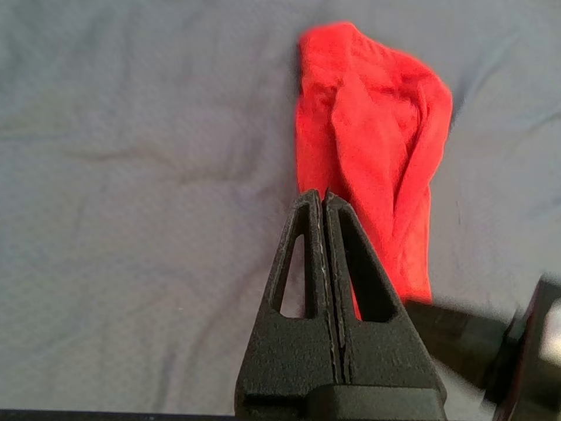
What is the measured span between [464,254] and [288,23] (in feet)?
1.028

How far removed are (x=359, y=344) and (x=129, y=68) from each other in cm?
28.4

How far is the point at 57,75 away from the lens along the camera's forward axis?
0.263 metres

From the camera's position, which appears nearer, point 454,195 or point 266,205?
point 266,205

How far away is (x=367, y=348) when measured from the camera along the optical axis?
3.03 inches

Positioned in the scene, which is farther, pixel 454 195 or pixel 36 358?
pixel 454 195

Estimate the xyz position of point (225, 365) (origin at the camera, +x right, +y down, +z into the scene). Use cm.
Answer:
(-4.4, 12.4, 30.3)

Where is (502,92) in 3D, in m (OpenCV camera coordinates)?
(0.294, -0.156, 0.497)

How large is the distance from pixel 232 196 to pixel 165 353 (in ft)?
0.436

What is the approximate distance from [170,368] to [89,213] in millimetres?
127

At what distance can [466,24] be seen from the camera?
48.5 cm

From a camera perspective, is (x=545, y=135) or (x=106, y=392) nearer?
(x=106, y=392)

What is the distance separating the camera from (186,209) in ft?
0.989

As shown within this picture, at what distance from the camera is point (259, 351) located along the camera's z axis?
76mm

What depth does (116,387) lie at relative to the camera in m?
0.263

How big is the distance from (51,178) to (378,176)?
0.226 metres

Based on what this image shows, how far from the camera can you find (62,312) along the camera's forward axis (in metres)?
0.249

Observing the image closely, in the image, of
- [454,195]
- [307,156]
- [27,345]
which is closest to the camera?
[27,345]

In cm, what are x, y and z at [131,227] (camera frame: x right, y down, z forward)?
(-10.8, 1.2, 27.8)

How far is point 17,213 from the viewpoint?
0.242 meters

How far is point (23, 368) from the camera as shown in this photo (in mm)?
235

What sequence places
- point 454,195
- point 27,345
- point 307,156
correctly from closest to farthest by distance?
point 27,345
point 307,156
point 454,195

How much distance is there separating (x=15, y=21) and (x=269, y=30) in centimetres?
20.0
